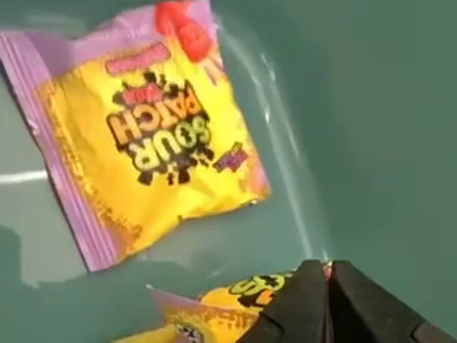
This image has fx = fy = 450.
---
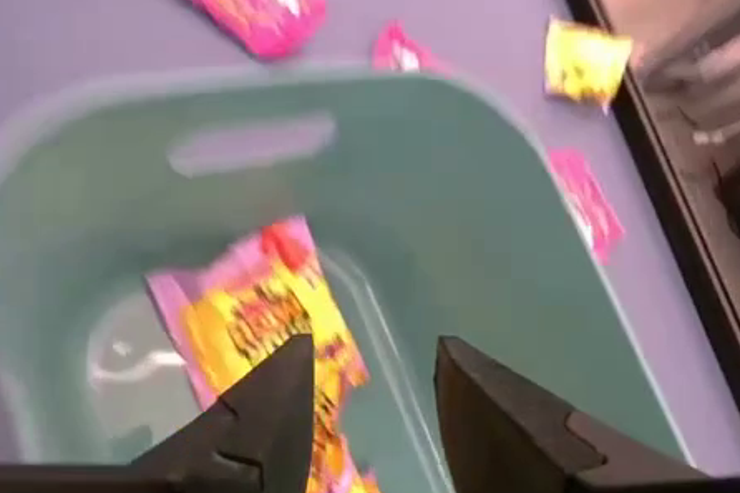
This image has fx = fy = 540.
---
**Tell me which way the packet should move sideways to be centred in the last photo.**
Left.

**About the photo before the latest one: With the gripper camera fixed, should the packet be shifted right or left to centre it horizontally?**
Right.

